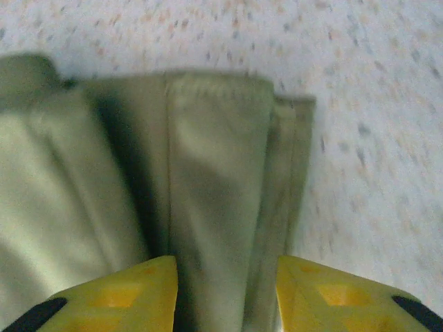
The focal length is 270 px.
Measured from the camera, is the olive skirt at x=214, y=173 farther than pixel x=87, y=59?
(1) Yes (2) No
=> 2
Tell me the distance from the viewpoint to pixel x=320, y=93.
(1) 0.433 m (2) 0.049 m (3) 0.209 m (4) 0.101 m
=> 4
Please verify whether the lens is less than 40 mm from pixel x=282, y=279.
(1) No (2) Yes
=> 1
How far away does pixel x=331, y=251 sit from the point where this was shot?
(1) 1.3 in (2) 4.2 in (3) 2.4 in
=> 2
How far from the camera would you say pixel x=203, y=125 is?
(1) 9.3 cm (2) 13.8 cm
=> 1
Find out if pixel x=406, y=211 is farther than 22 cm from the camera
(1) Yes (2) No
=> 2
